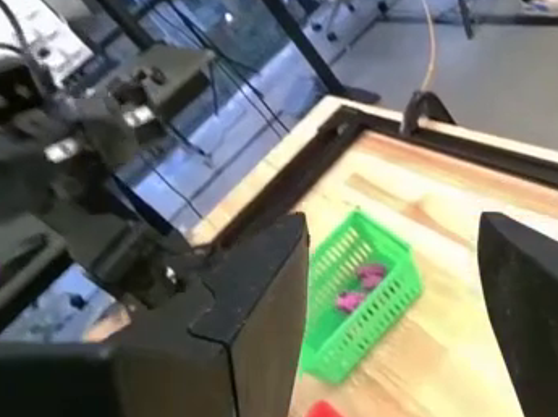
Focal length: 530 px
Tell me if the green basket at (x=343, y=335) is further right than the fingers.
no
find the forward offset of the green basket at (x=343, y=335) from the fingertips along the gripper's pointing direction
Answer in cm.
28.4 centimeters
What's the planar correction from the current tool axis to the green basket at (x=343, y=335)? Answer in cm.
left 1.8 centimeters; down 27.2 centimeters
